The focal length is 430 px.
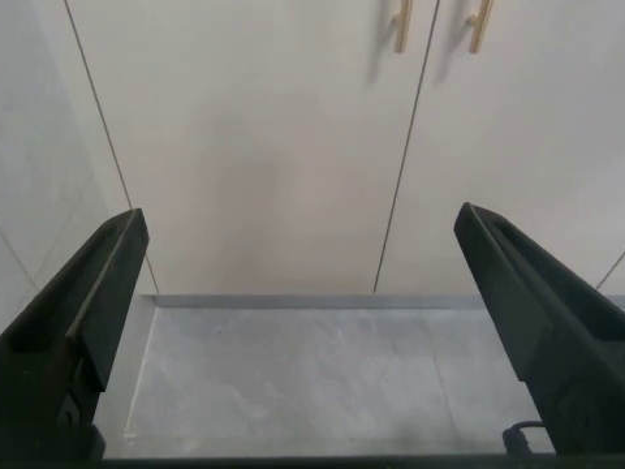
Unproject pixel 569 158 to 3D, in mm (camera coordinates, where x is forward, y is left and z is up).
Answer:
(579, -331, 99)

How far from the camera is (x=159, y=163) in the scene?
531 millimetres

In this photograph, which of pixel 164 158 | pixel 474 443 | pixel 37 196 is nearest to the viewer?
pixel 37 196

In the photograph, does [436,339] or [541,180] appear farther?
[436,339]

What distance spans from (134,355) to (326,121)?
52.5 cm

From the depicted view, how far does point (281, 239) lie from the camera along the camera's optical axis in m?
0.63

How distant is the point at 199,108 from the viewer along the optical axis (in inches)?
19.11

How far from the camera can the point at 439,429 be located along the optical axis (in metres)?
0.72

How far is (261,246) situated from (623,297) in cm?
68.4

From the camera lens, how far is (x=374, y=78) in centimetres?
48.0

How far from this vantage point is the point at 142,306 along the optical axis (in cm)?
76.3

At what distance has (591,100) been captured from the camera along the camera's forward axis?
0.53 meters

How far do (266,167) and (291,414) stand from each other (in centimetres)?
42.9

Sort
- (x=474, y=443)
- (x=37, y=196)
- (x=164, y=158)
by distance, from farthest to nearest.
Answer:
(x=474, y=443), (x=164, y=158), (x=37, y=196)

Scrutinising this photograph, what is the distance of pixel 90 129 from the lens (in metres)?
0.50

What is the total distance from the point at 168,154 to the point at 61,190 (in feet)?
0.44

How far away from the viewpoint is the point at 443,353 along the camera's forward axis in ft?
2.61

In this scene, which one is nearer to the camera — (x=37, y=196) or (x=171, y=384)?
(x=37, y=196)

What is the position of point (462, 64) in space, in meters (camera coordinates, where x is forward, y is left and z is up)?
(0.479, -0.163, 0.186)

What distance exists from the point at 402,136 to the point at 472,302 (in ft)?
1.49

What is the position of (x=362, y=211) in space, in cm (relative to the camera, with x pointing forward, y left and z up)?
(60.7, -6.9, 3.2)

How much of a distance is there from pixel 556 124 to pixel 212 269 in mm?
508
